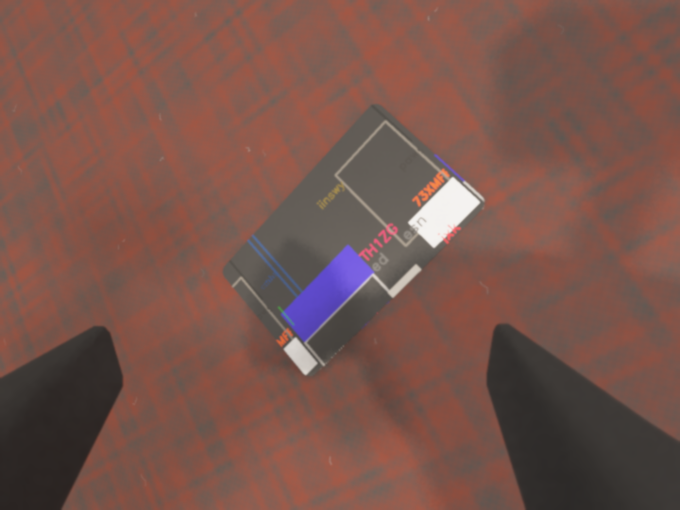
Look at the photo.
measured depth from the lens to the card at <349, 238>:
7 inches.
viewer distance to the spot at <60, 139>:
9 inches.
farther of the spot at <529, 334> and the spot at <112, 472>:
The spot at <112, 472>.
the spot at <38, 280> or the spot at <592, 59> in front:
The spot at <592, 59>.
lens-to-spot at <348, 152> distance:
7 inches.
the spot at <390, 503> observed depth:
6 inches.
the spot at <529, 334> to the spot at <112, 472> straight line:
7 inches.
